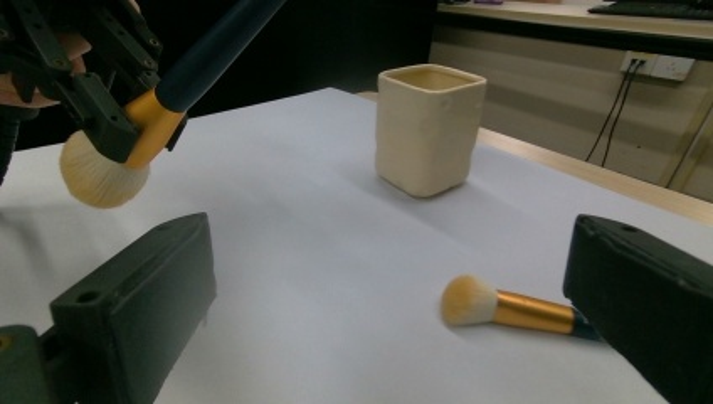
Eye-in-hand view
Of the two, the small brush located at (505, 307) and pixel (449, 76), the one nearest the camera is the small brush located at (505, 307).
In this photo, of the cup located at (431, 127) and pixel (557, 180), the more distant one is pixel (557, 180).
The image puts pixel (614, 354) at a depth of 22 cm.
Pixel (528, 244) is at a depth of 31 cm.
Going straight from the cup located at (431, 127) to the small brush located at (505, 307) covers 16 cm.
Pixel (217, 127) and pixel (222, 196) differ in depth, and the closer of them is pixel (222, 196).
